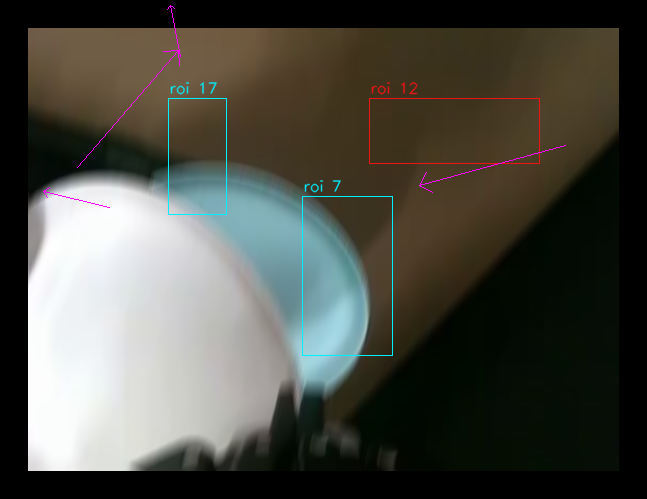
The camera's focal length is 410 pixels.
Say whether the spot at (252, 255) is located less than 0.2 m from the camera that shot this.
nope
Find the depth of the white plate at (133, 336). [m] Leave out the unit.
0.181
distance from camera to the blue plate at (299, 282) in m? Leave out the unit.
0.280
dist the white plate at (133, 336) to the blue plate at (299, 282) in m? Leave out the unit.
0.121
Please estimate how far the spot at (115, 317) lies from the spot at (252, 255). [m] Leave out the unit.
0.104
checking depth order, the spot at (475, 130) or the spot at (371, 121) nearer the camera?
spot at (371, 121)
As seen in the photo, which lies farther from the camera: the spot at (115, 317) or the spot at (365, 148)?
spot at (365, 148)
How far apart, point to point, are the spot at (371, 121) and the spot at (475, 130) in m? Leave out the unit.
0.126
